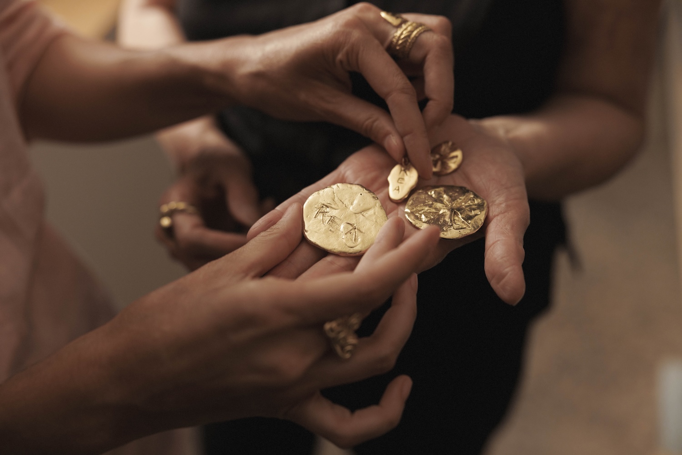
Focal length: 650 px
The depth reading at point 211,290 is twenty-four centimetres.
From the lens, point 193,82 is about thirty-eight centimetres away.
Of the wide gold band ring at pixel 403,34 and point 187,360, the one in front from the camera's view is point 187,360.
